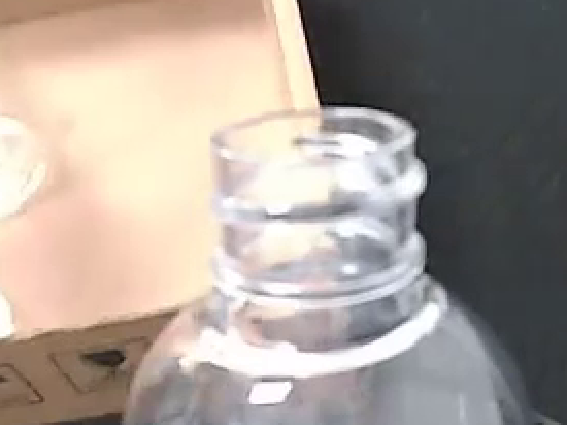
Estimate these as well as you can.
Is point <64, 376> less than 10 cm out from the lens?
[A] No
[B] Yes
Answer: A
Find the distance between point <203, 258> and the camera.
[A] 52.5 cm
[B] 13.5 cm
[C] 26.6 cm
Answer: C
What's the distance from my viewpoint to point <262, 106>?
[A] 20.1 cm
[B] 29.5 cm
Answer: B
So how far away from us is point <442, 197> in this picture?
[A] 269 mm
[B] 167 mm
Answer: A
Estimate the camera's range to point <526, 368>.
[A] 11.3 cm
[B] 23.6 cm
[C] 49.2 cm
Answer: B
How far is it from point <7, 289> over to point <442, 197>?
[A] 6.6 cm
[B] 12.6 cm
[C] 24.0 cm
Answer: B
